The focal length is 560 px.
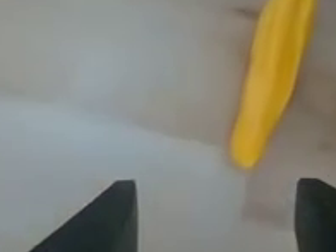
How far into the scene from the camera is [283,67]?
0.17 m

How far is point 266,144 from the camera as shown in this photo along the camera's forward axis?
0.17 m

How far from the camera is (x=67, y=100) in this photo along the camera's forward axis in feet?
0.58

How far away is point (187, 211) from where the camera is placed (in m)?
0.17

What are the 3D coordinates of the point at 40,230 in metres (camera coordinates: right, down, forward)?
(-0.039, 0.031, 0.169)

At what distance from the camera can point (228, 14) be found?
0.602 feet

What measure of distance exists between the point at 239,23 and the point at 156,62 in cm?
3.1

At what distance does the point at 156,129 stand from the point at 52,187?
0.04 m

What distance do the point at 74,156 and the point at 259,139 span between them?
57 mm

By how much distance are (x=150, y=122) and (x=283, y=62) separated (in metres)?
0.05

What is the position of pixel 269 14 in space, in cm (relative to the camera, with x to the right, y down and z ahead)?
(3.3, -3.6, 17.7)

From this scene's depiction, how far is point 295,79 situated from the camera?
0.17m

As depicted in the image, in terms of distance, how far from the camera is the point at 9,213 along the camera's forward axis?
0.17 metres

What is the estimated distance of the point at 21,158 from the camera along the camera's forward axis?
0.17 m

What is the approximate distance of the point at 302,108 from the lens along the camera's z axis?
0.593 feet

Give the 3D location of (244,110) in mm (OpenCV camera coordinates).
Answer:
(23, -5, 172)

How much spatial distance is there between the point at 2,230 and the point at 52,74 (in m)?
0.05

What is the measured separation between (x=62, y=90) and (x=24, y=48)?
0.059 ft
